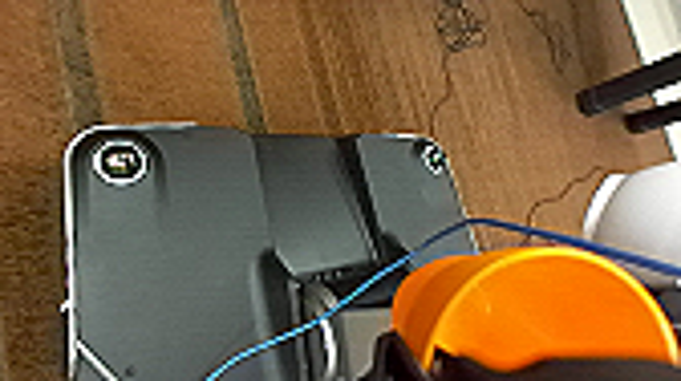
nearest to cam (the wooden floor at column 306, row 70|the spot at pixel column 10, row 42): spot at pixel column 10, row 42
distance from camera to the spot at pixel column 168, row 297 (cm): 43
the spot at pixel column 22, row 30 depth value (cm): 66
lens-to-spot at pixel column 439, row 135 distance (cm): 113
sensor-to-spot at pixel column 533, row 156 distance (cm): 135
camera depth of the spot at pixel column 265, row 212 (cm): 50
the spot at pixel column 314, row 79 depth from viewpoint (cm): 98
